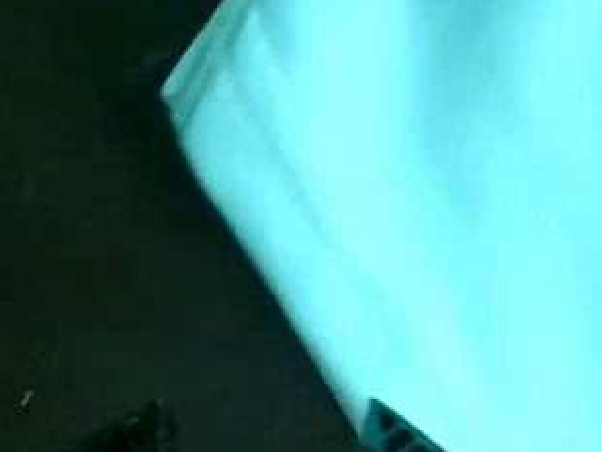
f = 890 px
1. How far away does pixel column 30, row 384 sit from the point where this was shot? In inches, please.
6.0 inches
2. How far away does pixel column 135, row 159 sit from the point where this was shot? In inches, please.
5.2 inches
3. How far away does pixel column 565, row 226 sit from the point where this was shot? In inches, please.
5.3 inches
